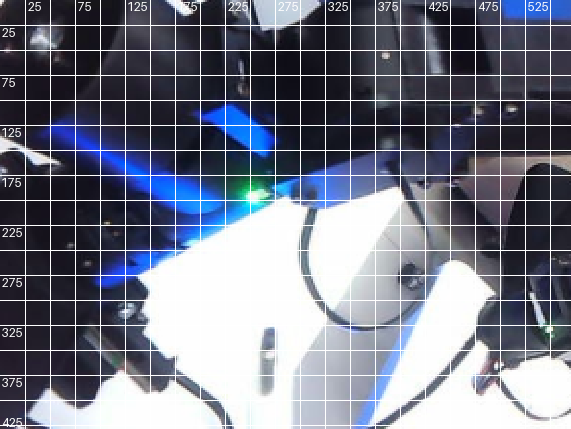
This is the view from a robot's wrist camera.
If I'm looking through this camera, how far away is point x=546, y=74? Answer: 239 millimeters.
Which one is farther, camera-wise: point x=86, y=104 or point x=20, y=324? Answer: Point x=20, y=324.
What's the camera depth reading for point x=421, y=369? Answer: 581 millimeters.
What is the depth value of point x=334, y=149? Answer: 224 millimeters.
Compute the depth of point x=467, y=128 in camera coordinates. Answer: 218 millimeters.
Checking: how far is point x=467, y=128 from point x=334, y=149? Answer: 45 millimeters.
